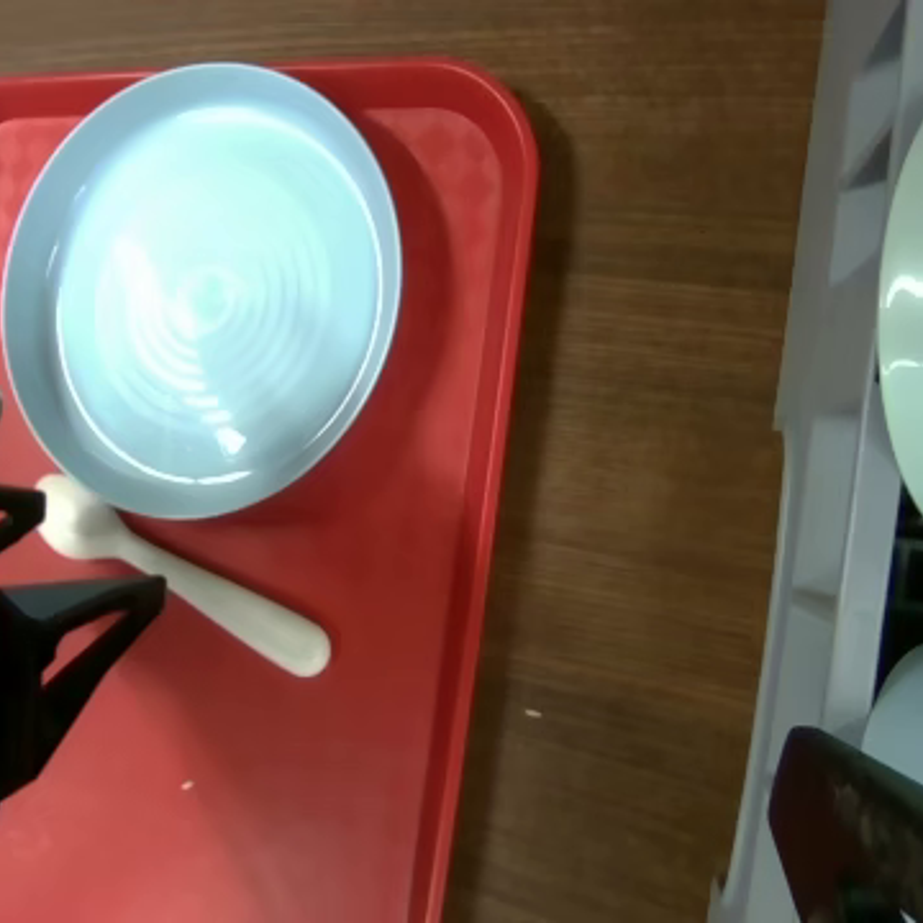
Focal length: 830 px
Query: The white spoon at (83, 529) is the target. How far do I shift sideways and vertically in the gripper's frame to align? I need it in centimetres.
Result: Left by 12.6 cm / down by 10.4 cm.
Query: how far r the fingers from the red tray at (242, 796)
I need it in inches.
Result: 10.6 in.
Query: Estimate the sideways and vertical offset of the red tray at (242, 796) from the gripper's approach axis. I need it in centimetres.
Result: Left by 5.5 cm / down by 19.4 cm.
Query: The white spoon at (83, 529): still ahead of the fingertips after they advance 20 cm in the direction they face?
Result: Yep.
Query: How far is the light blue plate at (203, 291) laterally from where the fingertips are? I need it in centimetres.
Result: Left by 7.4 cm.
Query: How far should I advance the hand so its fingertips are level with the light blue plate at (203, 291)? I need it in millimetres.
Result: 277 mm.
